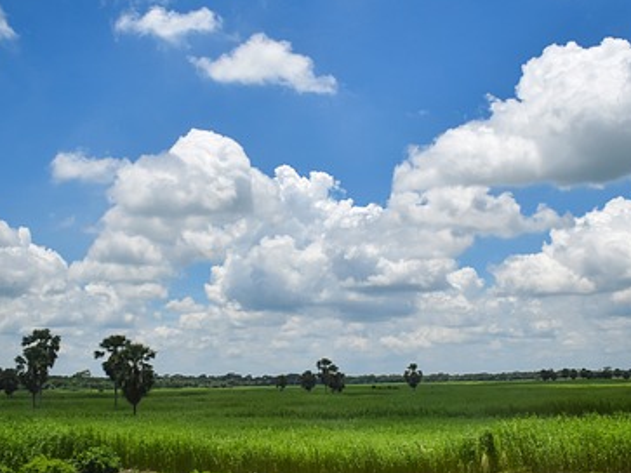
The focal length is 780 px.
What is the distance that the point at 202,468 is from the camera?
97.3 ft

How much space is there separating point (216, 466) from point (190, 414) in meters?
34.3

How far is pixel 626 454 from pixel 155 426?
68.9 ft

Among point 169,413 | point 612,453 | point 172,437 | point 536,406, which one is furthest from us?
point 169,413

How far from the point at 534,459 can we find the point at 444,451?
123 inches

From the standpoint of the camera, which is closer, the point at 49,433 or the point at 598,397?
the point at 49,433

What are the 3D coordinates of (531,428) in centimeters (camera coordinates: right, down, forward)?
(789, 705, 2842)

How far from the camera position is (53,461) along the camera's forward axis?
2650cm

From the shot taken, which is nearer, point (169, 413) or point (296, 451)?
point (296, 451)

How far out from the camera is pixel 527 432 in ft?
91.4

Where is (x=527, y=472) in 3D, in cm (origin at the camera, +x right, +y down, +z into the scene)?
(738, 821, 2703)

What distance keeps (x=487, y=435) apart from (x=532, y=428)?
1710 millimetres

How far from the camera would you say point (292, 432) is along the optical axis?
33885 millimetres

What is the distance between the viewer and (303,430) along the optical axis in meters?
35.9

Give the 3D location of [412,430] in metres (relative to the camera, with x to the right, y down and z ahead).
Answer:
(4.57, 9.09, 36.54)

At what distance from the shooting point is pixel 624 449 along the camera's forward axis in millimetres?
26354

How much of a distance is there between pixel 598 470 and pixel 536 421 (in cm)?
516

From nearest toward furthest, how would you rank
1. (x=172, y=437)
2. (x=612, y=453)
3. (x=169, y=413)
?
(x=612, y=453) → (x=172, y=437) → (x=169, y=413)

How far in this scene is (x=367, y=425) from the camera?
1744 inches

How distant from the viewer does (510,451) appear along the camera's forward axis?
90.2 feet

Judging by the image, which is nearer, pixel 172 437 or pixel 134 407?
pixel 172 437

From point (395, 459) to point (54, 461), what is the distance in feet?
37.5

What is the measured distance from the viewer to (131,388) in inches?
3110
